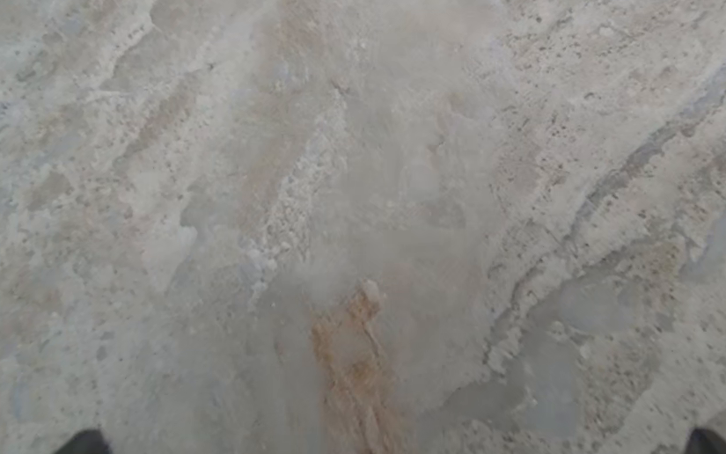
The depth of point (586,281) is 0.155 metres.
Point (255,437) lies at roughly 0.147 metres from the camera.
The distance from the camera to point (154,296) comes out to 0.157 metres.
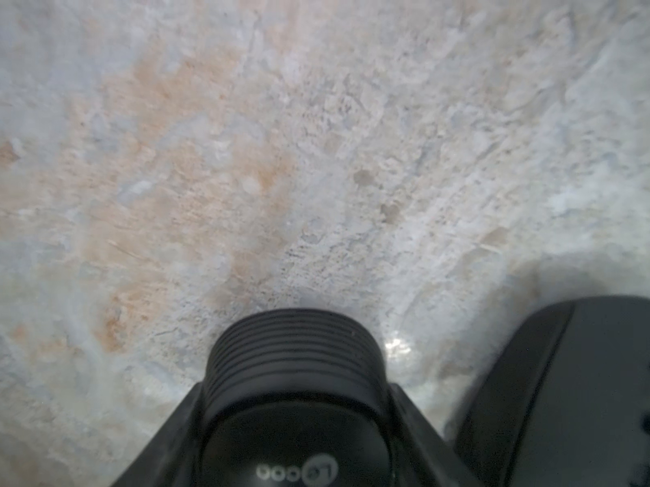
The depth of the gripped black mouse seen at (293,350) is 0.074 metres.
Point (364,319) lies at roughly 0.097 metres from the camera.
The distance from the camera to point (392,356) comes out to 0.101 metres.
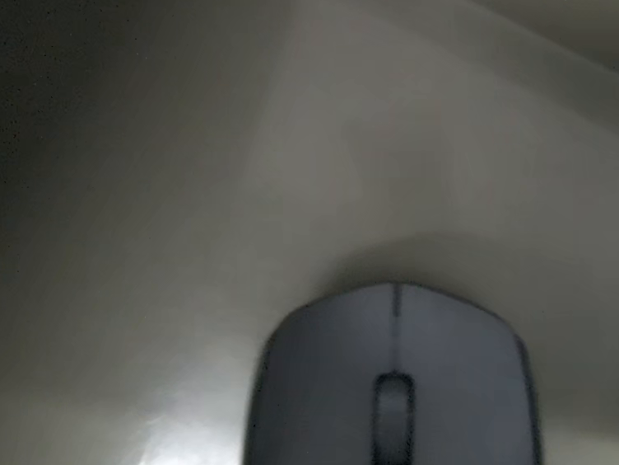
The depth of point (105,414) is 0.134 metres.
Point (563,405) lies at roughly 0.114 metres from the camera.
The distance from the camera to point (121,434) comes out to 0.134 metres.
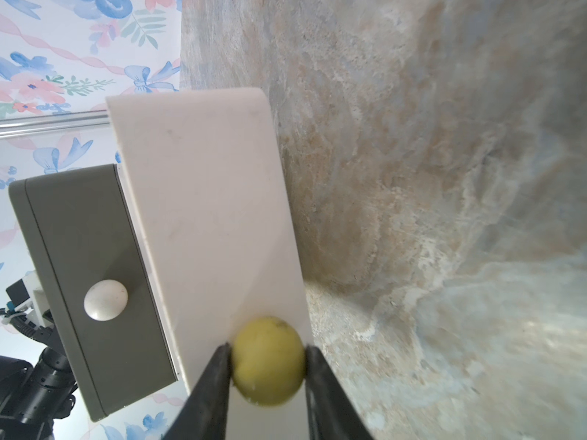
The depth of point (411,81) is 0.123 metres.
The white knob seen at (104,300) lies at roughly 0.180 metres from the camera.
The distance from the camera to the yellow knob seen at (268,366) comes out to 0.078 metres.
